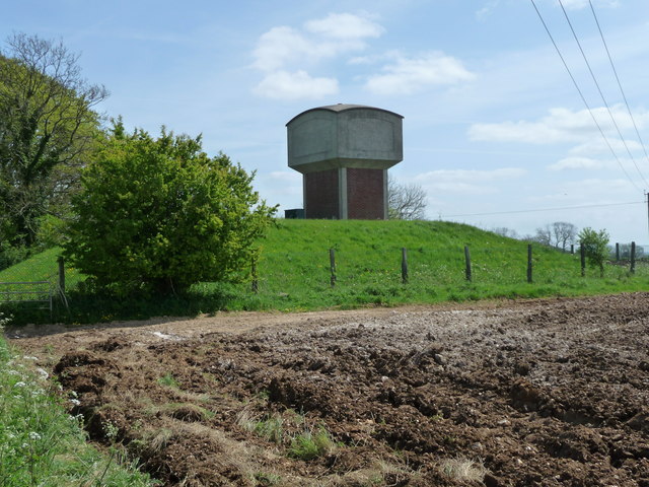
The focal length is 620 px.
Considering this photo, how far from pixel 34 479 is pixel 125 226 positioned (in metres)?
12.1

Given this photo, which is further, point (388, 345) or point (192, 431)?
point (388, 345)

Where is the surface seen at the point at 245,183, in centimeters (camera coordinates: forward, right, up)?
(1795, -228, 175)

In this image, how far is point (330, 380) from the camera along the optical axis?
298 inches

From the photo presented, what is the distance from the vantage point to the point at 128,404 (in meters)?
6.58

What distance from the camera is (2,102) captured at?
32.2 meters

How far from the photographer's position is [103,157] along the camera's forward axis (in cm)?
1666

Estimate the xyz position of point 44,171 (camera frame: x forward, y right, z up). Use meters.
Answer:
(33.66, -15.22, 3.88)

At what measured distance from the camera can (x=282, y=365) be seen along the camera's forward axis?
343 inches

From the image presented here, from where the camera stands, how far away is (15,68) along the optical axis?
33125 millimetres

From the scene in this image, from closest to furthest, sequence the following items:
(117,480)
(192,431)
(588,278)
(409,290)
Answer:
1. (117,480)
2. (192,431)
3. (409,290)
4. (588,278)

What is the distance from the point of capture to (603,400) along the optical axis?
6004mm

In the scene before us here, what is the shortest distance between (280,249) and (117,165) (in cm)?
1053

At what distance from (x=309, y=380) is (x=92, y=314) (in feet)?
33.0

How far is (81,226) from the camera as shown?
15953 millimetres

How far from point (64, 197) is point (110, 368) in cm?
2881

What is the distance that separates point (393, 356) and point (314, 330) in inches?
135

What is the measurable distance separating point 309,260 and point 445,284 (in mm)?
5543

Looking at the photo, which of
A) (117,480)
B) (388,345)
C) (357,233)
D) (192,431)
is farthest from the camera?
(357,233)

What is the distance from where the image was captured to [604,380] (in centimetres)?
675

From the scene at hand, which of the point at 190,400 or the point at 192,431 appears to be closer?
the point at 192,431

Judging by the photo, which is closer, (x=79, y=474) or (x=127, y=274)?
(x=79, y=474)

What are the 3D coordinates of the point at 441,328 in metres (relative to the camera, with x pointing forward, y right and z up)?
(11.12, 2.10, -1.52)
